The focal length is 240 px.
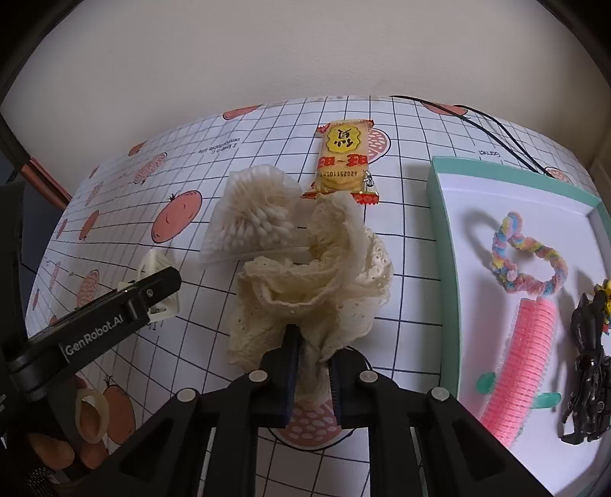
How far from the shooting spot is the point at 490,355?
102 millimetres

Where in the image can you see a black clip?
(588, 367)

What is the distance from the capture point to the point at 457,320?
96 mm

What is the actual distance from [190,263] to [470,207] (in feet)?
0.758

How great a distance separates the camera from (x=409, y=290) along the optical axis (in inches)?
5.34

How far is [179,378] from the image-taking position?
14.0 cm

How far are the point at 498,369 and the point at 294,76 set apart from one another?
16.66 inches

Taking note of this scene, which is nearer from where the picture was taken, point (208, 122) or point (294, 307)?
point (294, 307)

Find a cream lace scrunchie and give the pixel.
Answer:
[313, 275]

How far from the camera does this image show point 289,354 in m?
0.092

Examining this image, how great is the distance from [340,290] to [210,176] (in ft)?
0.686

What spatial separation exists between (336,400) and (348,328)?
3.6 cm

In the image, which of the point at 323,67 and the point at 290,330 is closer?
the point at 290,330

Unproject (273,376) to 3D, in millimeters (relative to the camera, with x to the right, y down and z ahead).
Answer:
(-13, 40, 80)

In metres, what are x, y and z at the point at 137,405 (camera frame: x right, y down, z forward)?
(-0.147, 0.117, 0.135)

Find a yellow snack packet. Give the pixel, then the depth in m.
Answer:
[344,161], 0.159 m

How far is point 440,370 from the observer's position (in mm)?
110

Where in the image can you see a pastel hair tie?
(527, 264)

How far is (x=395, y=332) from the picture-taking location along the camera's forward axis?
12.7 cm

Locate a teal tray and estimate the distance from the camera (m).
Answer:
(439,249), 0.133 m

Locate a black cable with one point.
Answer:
[493, 135]

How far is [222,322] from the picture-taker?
152mm

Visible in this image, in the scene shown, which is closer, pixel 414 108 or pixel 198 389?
pixel 198 389
